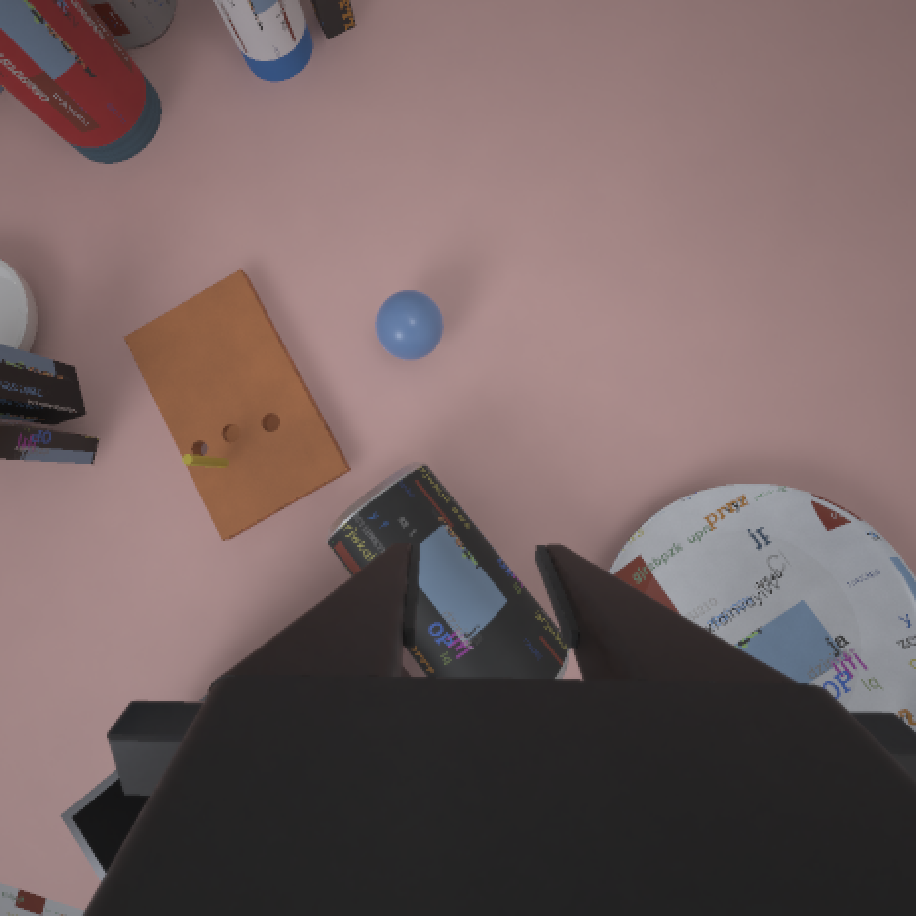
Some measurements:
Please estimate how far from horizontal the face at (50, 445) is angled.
approx. 90°
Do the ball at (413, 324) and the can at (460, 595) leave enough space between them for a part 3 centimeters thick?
yes
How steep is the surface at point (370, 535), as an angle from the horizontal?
approx. 12°
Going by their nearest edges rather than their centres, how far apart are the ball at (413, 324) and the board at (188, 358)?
approx. 5 centimeters
